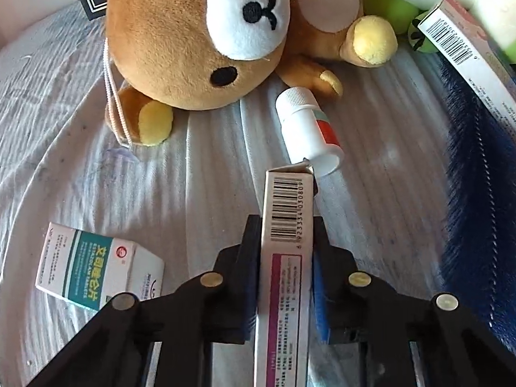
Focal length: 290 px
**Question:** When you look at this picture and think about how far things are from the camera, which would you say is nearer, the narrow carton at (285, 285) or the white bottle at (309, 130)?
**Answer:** narrow carton

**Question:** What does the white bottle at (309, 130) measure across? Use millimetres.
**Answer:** 26

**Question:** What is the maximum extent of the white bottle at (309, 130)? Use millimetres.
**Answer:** 55

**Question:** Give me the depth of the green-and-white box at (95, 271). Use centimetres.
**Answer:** 9.9

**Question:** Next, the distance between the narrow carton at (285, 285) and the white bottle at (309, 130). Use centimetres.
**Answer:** 8.2

